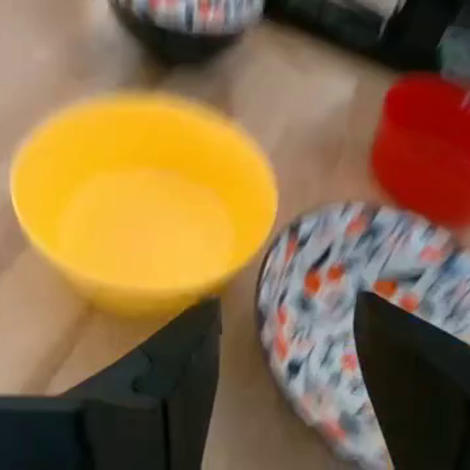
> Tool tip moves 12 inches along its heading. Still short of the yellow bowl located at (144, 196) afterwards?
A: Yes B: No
B: No
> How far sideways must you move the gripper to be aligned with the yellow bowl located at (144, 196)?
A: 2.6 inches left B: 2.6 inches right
A: 2.6 inches left
